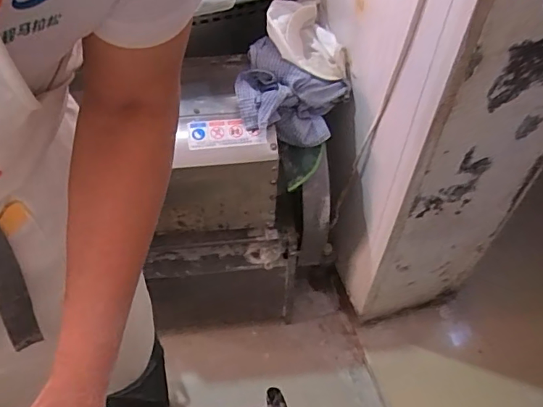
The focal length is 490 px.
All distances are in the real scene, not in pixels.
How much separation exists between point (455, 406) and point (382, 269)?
441 mm

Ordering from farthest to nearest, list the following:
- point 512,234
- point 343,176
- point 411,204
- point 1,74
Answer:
point 512,234, point 343,176, point 411,204, point 1,74

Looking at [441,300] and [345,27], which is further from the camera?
[441,300]

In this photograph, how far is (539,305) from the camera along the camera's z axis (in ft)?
5.552

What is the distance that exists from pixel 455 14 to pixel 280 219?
24.99 inches

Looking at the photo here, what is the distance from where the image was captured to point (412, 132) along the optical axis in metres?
0.813

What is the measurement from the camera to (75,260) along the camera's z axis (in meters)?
0.403

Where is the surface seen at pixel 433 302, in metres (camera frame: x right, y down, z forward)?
(0.442, 0.271, 1.370)

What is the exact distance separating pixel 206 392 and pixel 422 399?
555 mm

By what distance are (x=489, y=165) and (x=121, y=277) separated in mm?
742

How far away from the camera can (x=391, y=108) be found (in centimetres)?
86.2

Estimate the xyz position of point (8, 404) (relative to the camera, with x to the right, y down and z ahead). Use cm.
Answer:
(-40.2, 30.7, 72.1)

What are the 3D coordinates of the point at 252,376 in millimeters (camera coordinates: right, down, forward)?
(-52, 471, 1325)

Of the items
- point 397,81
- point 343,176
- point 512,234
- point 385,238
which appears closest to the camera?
point 397,81

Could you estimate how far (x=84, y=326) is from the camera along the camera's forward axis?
0.381 metres

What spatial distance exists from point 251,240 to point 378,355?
0.465 m

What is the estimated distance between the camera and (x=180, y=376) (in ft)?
4.307

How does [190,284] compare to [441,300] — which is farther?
[441,300]

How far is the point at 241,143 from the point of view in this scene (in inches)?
36.79

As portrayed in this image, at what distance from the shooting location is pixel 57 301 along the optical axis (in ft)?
1.730

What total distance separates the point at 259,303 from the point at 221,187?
1.401 ft

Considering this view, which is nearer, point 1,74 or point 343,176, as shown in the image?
point 1,74

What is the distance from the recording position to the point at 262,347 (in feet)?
4.513
